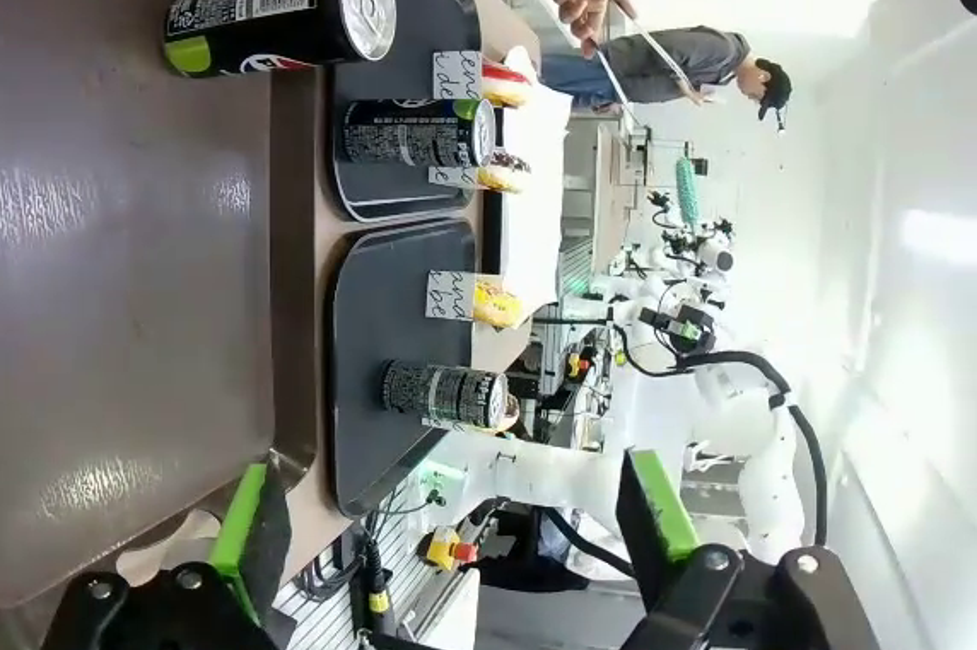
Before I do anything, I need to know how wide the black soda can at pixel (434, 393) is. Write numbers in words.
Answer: Five centimetres
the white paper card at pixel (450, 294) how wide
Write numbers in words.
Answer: Five centimetres
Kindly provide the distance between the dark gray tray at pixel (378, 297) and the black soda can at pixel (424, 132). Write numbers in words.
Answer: Nineteen centimetres
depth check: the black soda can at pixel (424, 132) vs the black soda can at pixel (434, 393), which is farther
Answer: The black soda can at pixel (434, 393)
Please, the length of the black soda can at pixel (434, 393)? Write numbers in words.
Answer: Eleven centimetres
